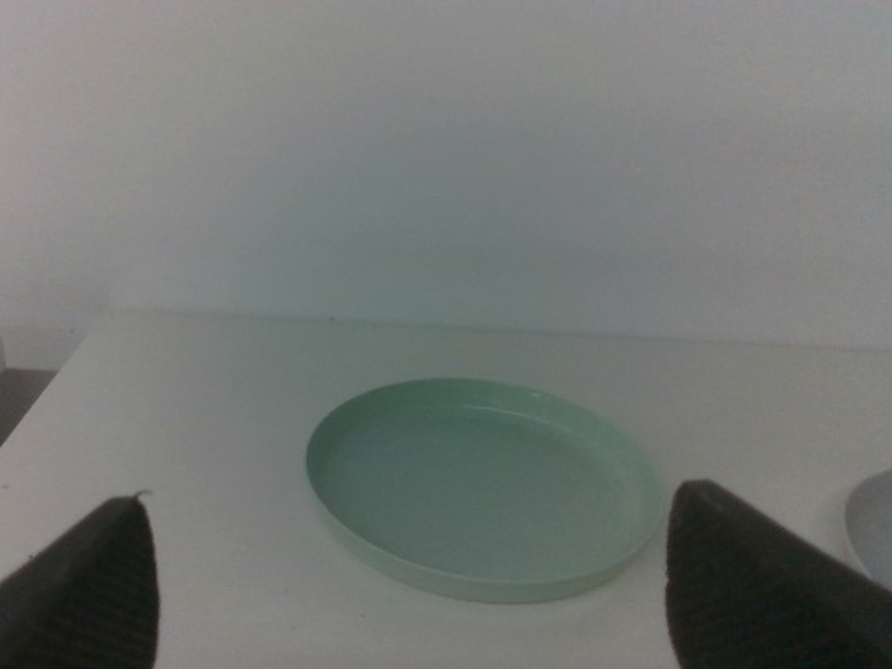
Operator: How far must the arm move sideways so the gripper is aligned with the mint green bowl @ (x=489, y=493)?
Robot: Right 2.1 inches.
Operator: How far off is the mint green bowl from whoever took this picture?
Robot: 18.2 inches.
